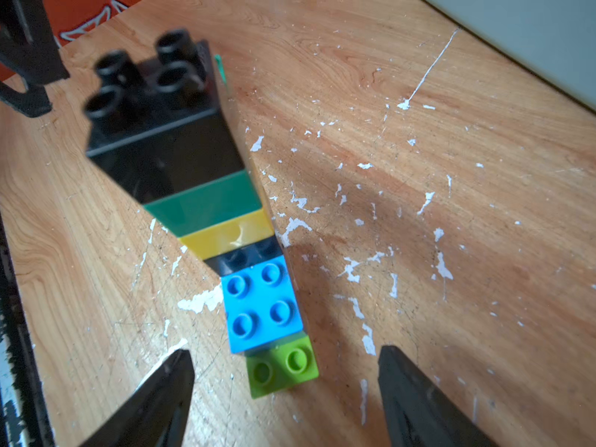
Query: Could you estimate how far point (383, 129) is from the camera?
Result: Roughly 22.6 centimeters.
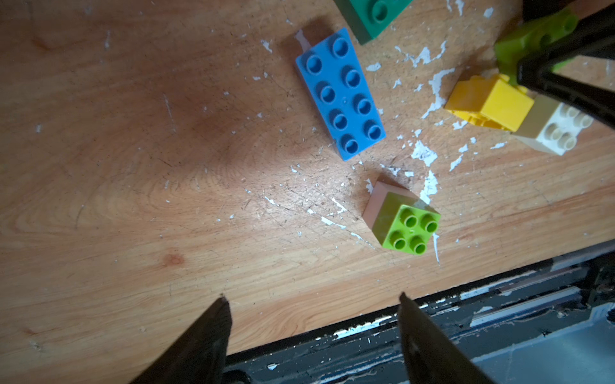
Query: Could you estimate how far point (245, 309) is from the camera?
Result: Roughly 19.8 centimeters.
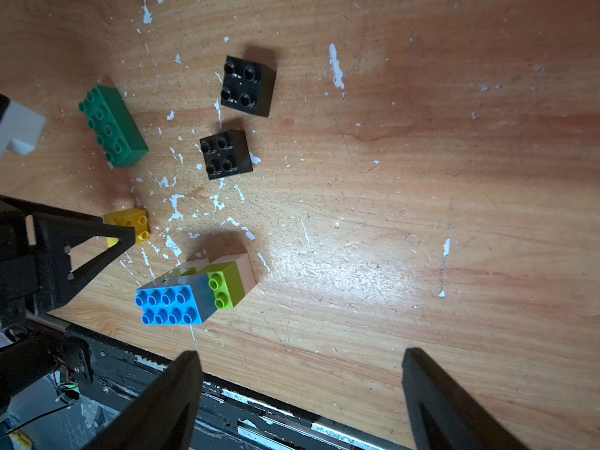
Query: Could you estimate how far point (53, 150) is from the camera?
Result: Roughly 30.5 centimeters.
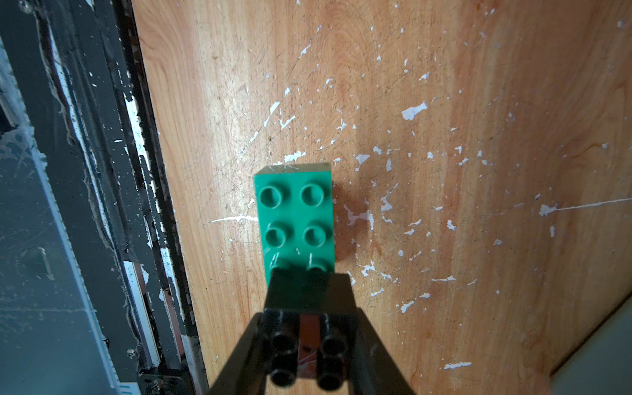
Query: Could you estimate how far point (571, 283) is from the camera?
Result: Roughly 22.0 centimeters.
